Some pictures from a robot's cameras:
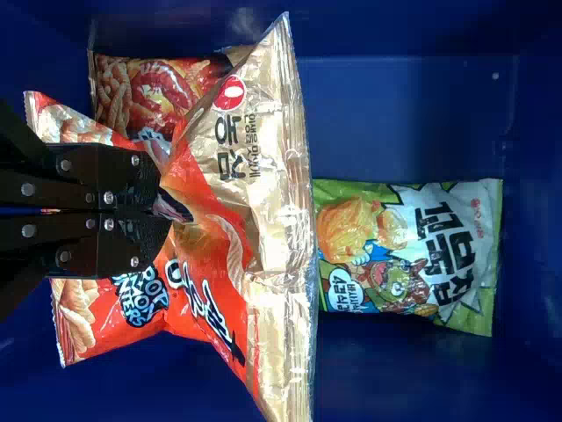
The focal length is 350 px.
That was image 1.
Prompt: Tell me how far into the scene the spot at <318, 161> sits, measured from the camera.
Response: 24 cm.

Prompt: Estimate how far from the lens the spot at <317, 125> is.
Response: 24 cm.

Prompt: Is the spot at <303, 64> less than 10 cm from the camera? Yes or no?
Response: No.

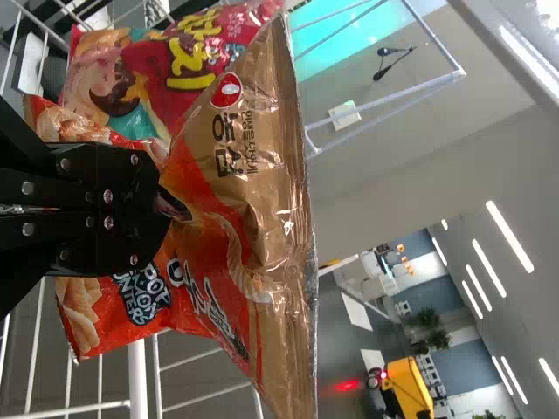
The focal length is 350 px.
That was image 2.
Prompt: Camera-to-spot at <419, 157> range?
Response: 131 cm.

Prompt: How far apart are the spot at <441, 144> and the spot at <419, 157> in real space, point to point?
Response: 9 cm.

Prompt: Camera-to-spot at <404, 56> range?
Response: 152 cm.

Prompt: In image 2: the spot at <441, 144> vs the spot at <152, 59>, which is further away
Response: The spot at <441, 144>.

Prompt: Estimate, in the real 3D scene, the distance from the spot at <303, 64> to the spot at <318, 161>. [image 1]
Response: 7 cm.

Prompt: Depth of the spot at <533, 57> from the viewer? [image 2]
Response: 23 cm.

